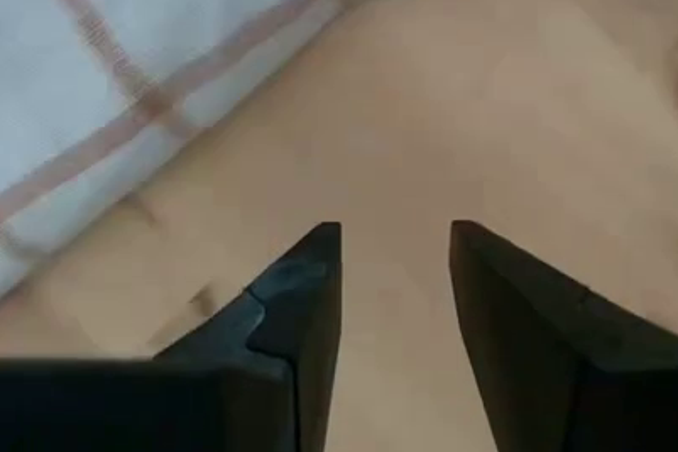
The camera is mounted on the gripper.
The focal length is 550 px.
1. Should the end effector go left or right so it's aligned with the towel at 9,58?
left
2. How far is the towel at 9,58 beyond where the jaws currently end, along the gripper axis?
3.3 cm
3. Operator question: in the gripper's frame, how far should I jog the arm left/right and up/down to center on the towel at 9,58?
left by 9.0 cm, then up by 3.3 cm
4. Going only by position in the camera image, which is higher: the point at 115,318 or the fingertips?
the fingertips
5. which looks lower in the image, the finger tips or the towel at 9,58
the finger tips
